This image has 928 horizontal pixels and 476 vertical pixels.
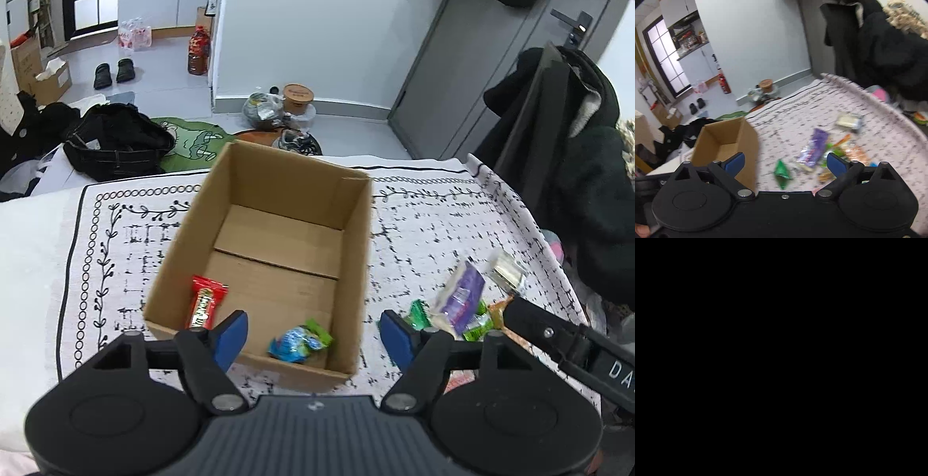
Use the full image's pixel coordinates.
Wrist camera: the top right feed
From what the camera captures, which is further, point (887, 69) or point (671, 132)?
point (671, 132)

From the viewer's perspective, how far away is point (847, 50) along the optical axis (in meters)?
0.353

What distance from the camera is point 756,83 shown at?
1.393 meters

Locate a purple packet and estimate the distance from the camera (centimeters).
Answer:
[815,146], 30.6 centimeters

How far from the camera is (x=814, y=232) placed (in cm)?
3.4

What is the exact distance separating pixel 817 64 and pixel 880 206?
151.3 centimetres

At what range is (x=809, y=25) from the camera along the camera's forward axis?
3.656 feet

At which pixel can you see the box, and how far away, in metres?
(747, 139), 0.319 metres

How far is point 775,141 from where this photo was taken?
1.267 ft

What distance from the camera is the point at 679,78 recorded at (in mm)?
2235

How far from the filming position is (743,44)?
109.5cm

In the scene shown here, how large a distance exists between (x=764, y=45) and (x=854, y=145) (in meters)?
1.250

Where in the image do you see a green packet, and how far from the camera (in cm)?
(782,174), 26.8 cm

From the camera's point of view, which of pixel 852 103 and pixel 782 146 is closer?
pixel 782 146

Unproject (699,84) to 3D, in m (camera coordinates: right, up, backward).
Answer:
(-1.478, 0.608, -1.952)

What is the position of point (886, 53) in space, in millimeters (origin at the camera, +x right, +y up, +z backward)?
(290, 193, -277)

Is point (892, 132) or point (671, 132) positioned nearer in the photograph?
point (892, 132)

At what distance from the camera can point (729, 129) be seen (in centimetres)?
37.0

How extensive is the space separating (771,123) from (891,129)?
1.203ft

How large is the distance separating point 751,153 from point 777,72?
49.15 inches
